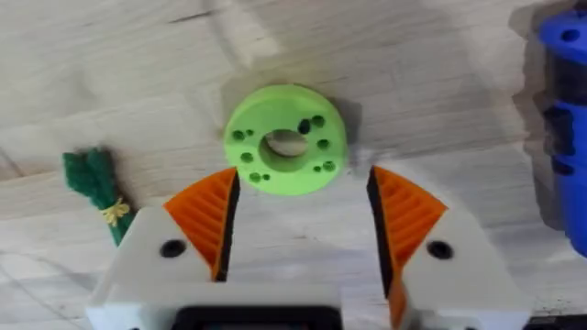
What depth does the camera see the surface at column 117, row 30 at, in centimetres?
around 22.3 centimetres
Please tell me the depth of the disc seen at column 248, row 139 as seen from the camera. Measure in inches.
around 9.4 inches
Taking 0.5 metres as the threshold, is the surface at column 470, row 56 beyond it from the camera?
no
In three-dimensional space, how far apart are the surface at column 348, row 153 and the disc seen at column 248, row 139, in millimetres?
around 79 millimetres
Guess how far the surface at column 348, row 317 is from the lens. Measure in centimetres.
around 40.0 centimetres
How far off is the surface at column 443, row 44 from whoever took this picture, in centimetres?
around 21.1 centimetres
